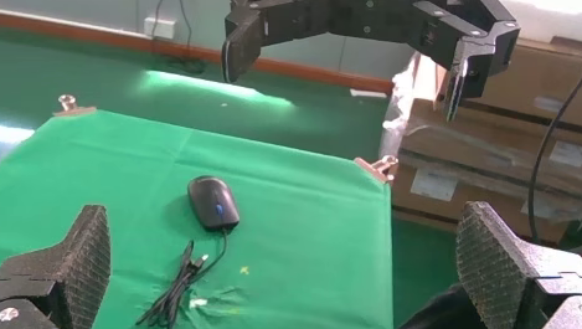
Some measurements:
### Depth estimate for the point at column 212, row 169, please. No need to be exact.
0.8 m.

### which of the point at column 534, row 108 and the point at column 81, row 135 does the camera see from farther away
The point at column 534, row 108.

### how far is it the point at column 333, row 58 to the point at column 55, row 130
No need to be exact.
2.3 m.

### The point at column 164, row 1 is how far from the camera? No need to be exact.
2.9 m.

### I want to know how far the point at column 94, row 63 is from the camera. No need to be exact.
2.8 m.

### Please tell me whether the point at column 55, row 130 or the point at column 333, row 58 is farther from the camera.
The point at column 333, row 58.

